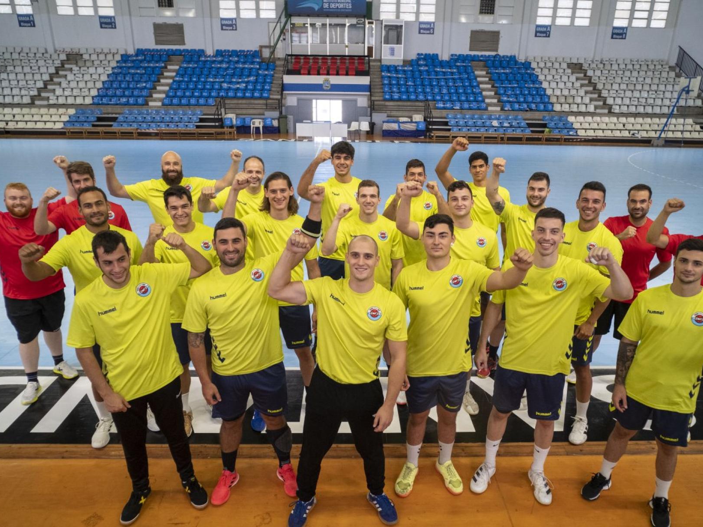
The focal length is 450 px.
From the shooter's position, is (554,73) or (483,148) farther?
(554,73)

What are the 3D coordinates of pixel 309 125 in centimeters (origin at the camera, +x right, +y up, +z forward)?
(-254, 852, 2778)

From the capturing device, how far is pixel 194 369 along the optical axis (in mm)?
5337

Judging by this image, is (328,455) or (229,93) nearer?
(328,455)

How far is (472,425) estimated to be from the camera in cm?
434

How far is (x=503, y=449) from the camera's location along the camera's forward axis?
3.98 metres

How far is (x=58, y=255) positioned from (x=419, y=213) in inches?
134

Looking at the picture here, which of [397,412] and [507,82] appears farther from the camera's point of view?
[507,82]

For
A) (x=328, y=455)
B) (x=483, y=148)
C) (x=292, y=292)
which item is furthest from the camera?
(x=483, y=148)

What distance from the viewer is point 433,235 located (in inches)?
129

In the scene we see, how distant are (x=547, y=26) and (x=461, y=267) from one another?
36395 millimetres

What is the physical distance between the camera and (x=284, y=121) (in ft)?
97.7

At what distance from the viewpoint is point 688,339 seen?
3018 mm

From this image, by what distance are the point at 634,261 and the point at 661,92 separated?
34.2 meters

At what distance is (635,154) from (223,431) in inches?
999

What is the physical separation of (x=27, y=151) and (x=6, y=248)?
1986 centimetres

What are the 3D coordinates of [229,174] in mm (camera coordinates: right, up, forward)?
(-1491, 1090, 5549)

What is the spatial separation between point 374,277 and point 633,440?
9.22 feet

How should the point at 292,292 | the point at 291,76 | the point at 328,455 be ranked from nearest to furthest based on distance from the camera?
the point at 292,292, the point at 328,455, the point at 291,76

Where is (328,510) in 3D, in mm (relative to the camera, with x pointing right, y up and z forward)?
(-167, -1855, 3393)

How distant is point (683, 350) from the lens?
3.04 m

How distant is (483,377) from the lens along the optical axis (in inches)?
182

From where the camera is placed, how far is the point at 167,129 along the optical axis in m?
26.8
